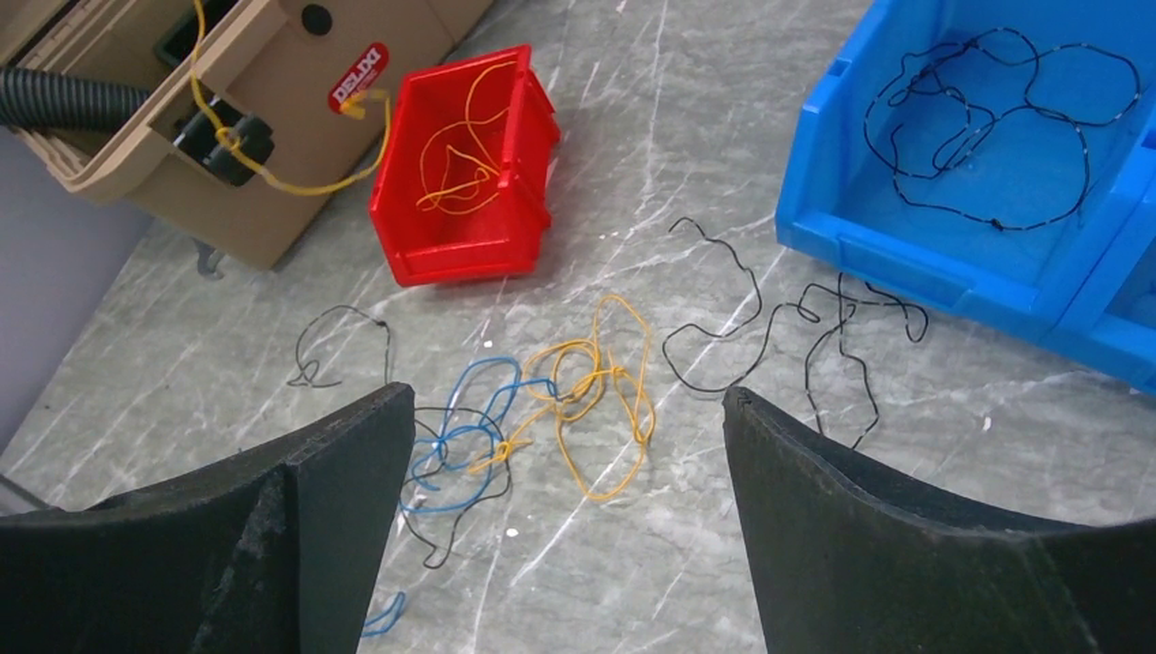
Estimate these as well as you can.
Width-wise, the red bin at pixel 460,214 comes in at 14.0 cm.
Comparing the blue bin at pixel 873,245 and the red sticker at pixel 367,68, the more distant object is the red sticker.
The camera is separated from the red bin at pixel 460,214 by 52.0 cm.
